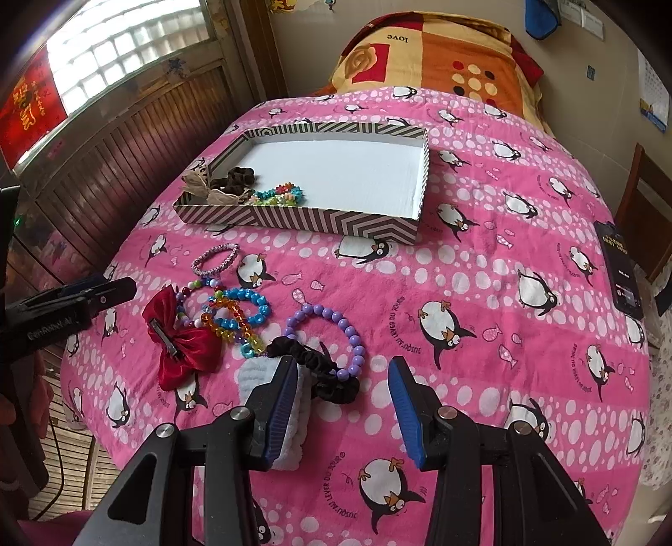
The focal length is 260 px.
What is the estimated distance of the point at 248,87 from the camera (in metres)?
0.610

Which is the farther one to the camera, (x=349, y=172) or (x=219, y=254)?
(x=349, y=172)

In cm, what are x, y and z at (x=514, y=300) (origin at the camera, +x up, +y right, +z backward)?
(-0.3, 17.0, -20.8)

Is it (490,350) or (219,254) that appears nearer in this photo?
(490,350)

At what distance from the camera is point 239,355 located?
0.708 ft

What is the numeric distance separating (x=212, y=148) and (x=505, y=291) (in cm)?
58.0

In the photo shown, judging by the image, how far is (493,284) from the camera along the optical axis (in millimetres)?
220

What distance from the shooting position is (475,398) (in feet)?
0.564

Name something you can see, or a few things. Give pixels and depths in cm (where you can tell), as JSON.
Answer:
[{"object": "black scrunchie", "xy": [332, 378], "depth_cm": 16.8}, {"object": "purple bead bracelet", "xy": [336, 332]}, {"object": "white fluffy band", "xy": [256, 374]}]

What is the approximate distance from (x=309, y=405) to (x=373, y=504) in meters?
0.091

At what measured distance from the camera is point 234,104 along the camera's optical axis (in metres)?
0.599

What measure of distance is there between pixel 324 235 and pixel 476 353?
192mm

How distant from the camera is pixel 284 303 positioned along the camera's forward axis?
0.778ft

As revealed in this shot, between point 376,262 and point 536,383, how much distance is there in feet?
0.627

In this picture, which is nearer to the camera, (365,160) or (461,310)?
(461,310)

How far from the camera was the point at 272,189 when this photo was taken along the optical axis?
0.322 m

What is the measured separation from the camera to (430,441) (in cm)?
6.8

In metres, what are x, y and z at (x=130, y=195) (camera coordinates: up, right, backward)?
(0.238, -0.483, -0.422)
